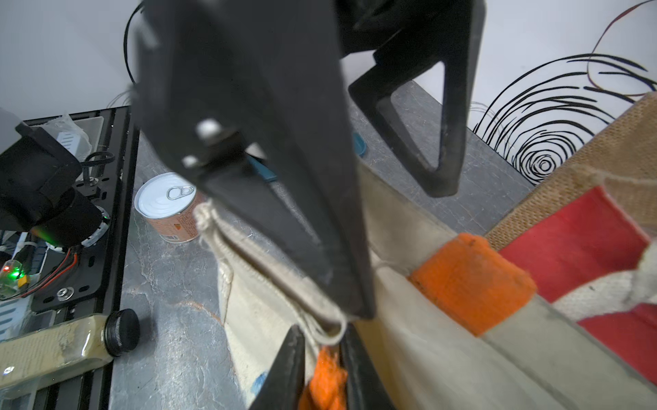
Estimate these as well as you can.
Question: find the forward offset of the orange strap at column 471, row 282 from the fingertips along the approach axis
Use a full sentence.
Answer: Only counting the approach direction, the orange strap at column 471, row 282 is forward of the fingertip plane by 0.9 cm.

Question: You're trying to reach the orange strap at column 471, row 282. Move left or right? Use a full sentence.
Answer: With the gripper as reference, the orange strap at column 471, row 282 sits to the right.

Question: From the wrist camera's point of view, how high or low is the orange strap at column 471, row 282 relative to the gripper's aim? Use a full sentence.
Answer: The TCP, moving up or down in the tool frame to center on the orange strap at column 471, row 282, needs to go 1.9 cm up.

